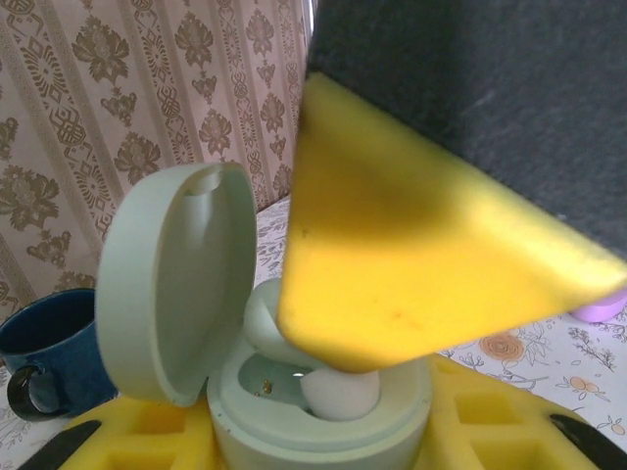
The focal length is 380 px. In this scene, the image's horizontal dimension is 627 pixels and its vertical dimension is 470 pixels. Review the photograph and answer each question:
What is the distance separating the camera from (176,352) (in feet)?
0.204

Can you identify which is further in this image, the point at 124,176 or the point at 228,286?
the point at 124,176

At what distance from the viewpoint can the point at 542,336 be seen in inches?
14.61

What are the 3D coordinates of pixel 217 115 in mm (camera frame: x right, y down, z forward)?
(-161, -194, 612)

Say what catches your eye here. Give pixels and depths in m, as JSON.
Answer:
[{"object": "pale green charging case", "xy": [323, 431], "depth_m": 0.053}]

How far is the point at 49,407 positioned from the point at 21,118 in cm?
29.8

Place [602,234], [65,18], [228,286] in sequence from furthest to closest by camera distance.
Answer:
[65,18] → [228,286] → [602,234]

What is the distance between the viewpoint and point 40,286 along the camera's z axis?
1.466ft

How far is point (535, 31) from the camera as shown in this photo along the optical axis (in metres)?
0.032

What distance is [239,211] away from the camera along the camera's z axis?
0.304 feet

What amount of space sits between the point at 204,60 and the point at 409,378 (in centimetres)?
61.3

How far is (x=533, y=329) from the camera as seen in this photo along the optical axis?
38.1 cm

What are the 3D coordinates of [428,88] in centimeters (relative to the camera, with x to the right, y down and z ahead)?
(1.0, -1.3, 3.3)

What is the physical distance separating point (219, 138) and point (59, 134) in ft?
0.785

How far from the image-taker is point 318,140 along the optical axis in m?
0.035

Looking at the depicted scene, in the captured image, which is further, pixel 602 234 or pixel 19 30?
pixel 19 30

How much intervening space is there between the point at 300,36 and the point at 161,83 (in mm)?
330

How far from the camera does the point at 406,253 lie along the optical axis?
0.038 meters
